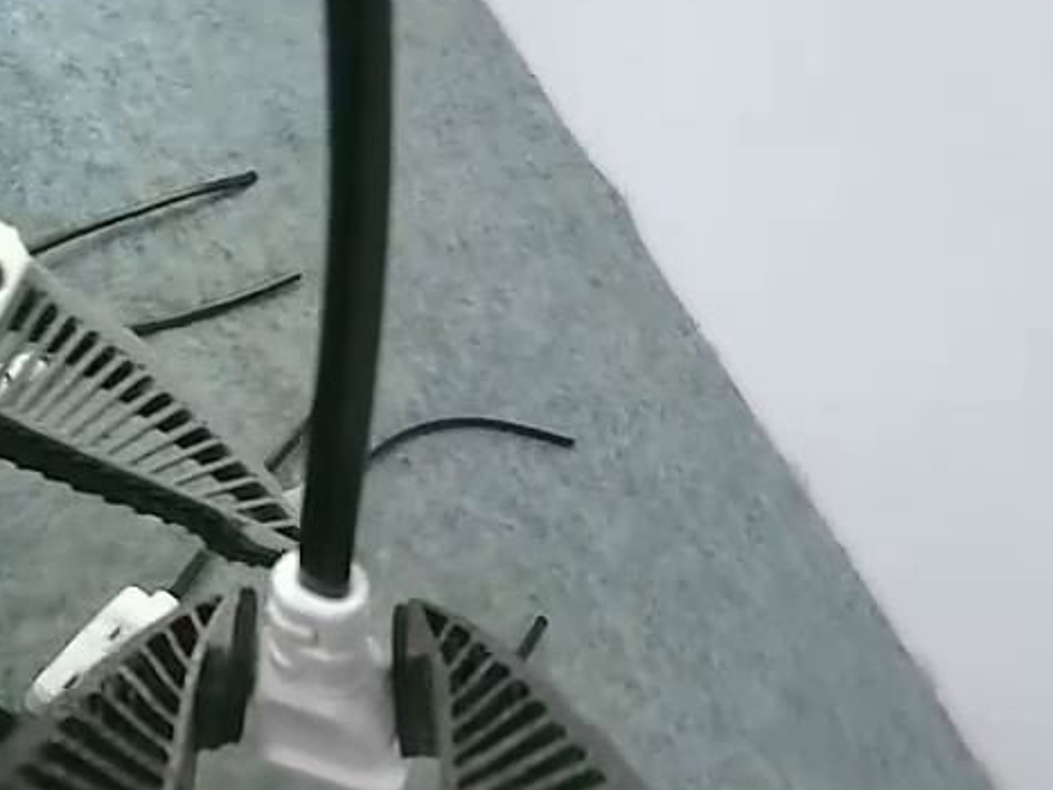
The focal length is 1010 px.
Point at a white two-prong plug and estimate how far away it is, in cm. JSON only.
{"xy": [316, 712], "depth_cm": 12.1}
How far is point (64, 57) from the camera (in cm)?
47.1
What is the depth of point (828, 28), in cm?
48.3
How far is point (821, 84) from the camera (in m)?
0.492
